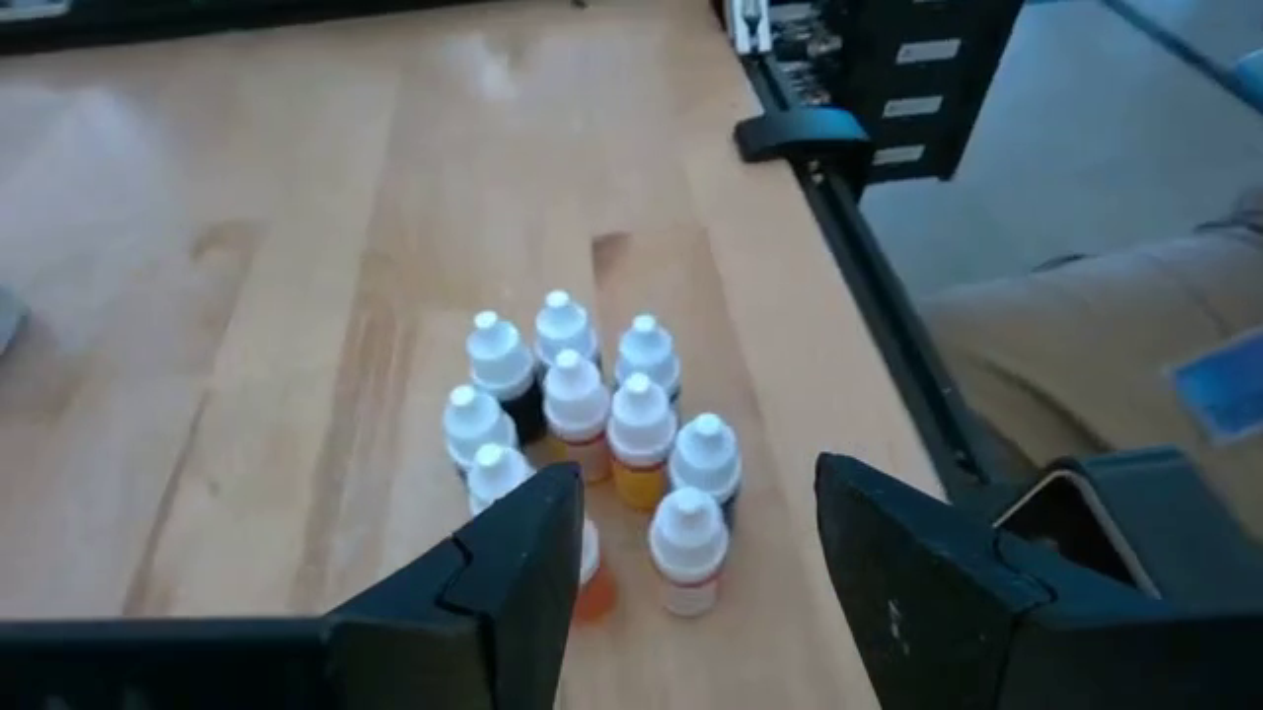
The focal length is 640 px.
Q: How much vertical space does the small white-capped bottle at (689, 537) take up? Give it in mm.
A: 44
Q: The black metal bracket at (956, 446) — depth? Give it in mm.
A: 194
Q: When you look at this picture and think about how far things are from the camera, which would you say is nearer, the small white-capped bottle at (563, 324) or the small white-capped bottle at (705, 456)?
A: small white-capped bottle at (705, 456)
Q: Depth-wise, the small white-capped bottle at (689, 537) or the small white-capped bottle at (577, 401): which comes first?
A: small white-capped bottle at (689, 537)
